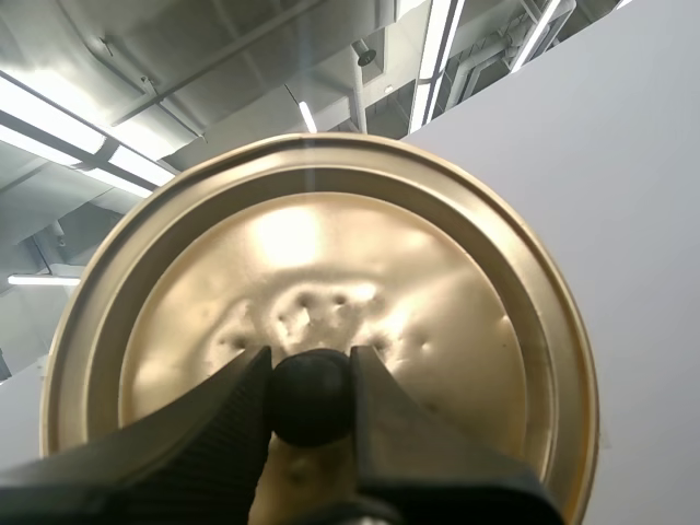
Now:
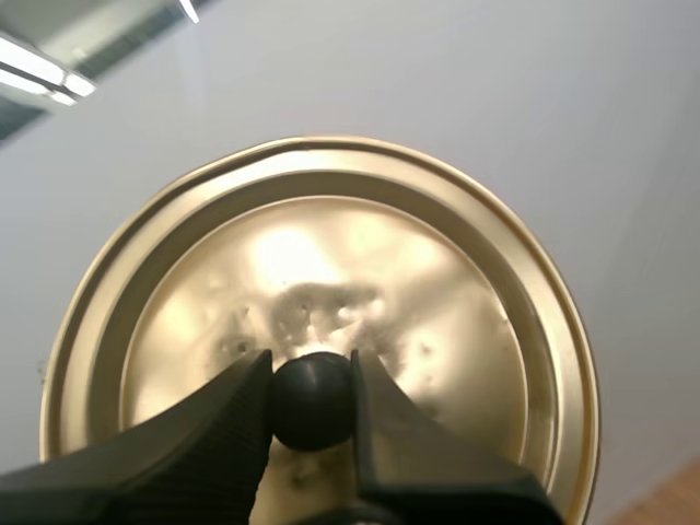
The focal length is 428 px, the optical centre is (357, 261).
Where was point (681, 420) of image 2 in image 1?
out of view
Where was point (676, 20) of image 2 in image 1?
out of view
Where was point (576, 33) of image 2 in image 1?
out of view
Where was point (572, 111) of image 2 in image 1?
out of view
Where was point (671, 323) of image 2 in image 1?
out of view
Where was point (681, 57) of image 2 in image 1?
out of view
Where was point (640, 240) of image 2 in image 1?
out of view
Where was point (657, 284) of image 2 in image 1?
out of view
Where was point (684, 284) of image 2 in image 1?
out of view
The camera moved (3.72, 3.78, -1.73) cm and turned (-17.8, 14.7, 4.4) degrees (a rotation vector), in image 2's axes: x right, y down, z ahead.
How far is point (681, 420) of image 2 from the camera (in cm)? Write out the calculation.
In image 1: out of view, so can't triangulate
Depth ≈ 60.0 cm
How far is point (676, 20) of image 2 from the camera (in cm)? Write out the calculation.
In image 1: out of view, so can't triangulate
Depth ≈ 46.8 cm
